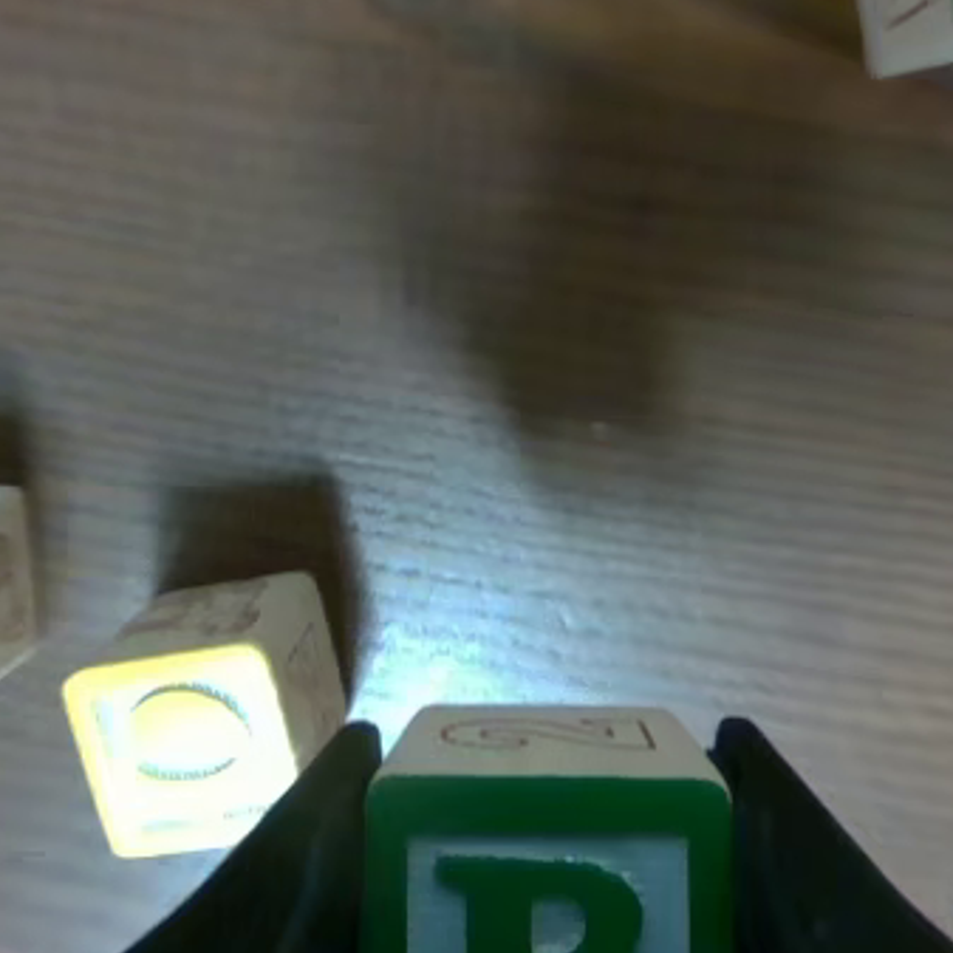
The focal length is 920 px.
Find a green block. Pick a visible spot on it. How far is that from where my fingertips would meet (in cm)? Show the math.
Where the fingertips would meet: pixel (518, 779), depth ≈ 9.5 cm
Green block: pixel (550, 807), depth ≈ 7.3 cm
Ahead = object depth - fingertip depth = 7.3 - 9.5 = -2.2 cm
Right of the fingertips ≈ 0.3 cm
Down from the fingertips ≈ -0.5 cm
Total distance = √(ahead² + right² + down²) = √((-2.2)² + 0.3² + (-0.5)²) = 2.3 cm
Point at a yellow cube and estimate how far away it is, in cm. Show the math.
Location: (210, 702)
Opposite edges: (81, 752), (340, 681)
Size in the image = √((340 - 81)² + (752 - 681)²) = 269 px
Physical size ≈ 4.0 cm
Distance from the camera = focal length × physical size / size in the image = 920 × 4.0 / 269 = 13.7 cm
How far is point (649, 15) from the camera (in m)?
0.137
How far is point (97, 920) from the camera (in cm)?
17.2
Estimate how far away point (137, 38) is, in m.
0.139
